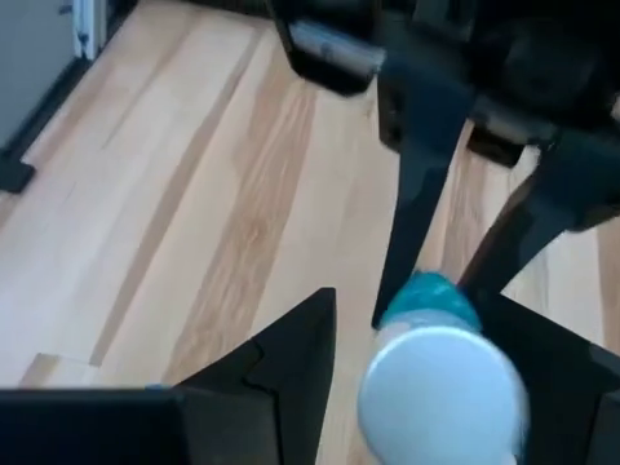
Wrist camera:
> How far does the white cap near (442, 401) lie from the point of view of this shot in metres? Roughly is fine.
0.06 meters
